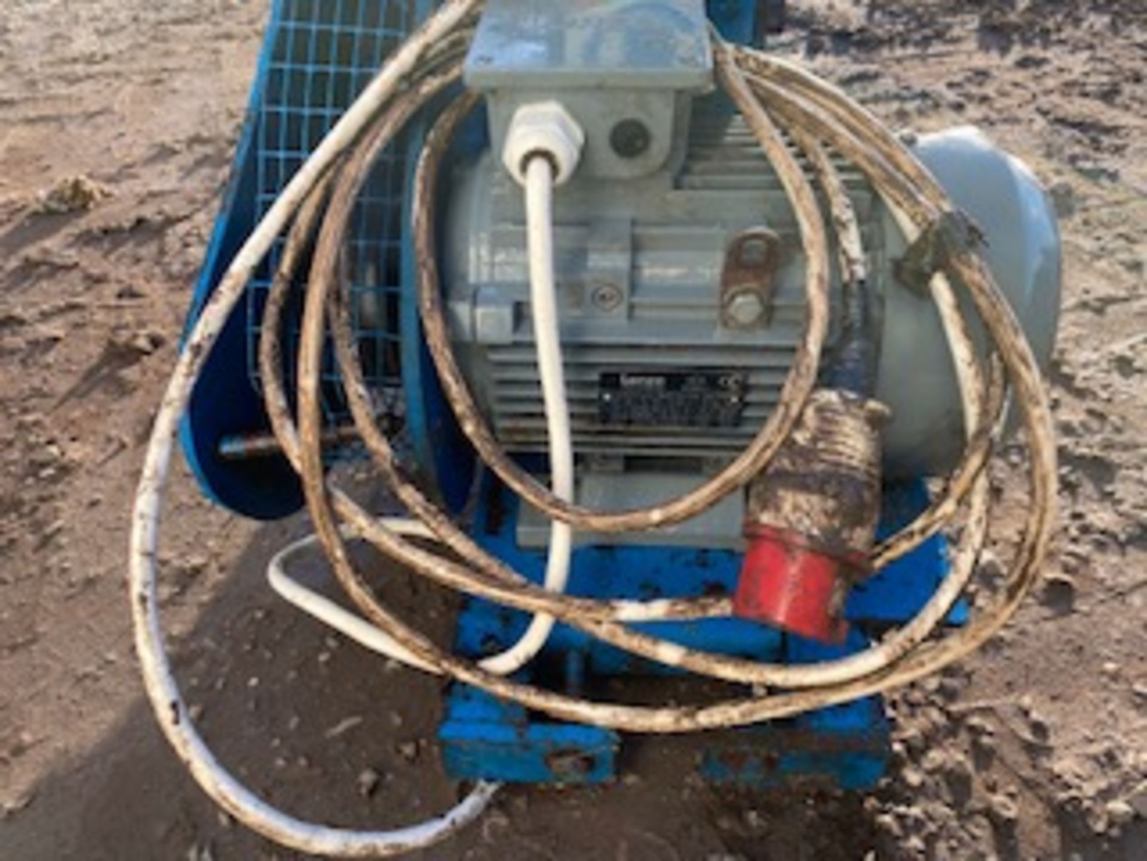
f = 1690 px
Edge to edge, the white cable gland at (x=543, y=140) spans 4.6 cm.
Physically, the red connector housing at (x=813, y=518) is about 13.2 cm in length.
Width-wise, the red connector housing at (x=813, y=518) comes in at 7.1 cm.
